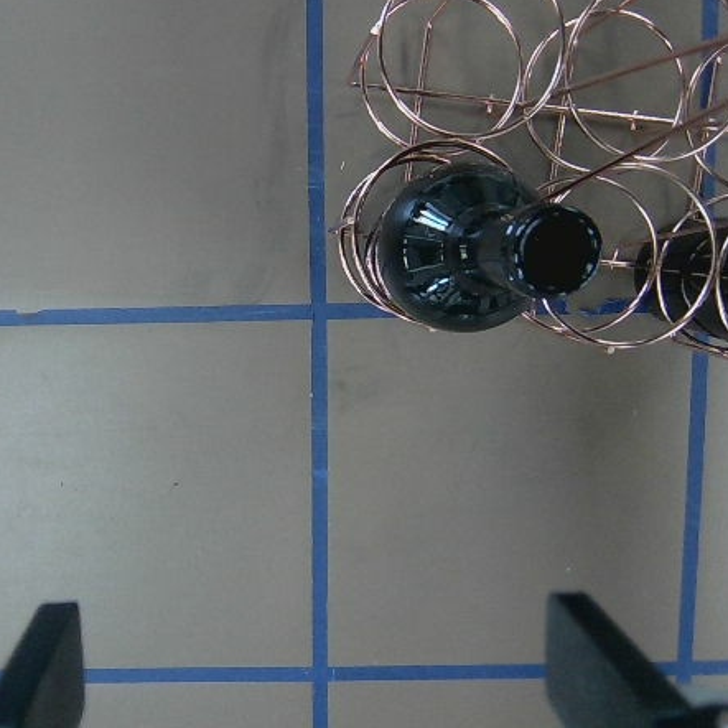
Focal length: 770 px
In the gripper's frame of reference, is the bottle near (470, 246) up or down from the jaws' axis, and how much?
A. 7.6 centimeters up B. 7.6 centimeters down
A
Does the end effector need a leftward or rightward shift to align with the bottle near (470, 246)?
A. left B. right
B
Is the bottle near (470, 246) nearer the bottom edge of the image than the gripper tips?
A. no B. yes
A
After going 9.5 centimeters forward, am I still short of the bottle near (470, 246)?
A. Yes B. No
A
